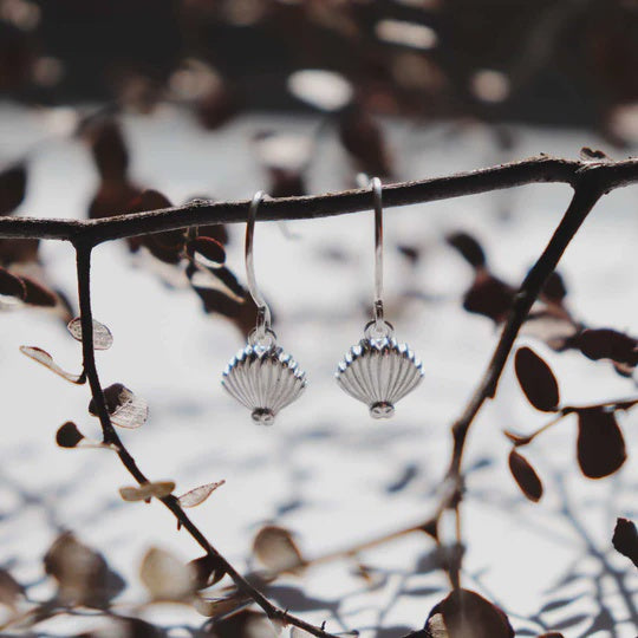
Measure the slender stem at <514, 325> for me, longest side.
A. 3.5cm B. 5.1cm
B
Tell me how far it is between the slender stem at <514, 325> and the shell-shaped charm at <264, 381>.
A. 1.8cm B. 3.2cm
B
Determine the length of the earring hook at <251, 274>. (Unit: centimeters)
1.9cm
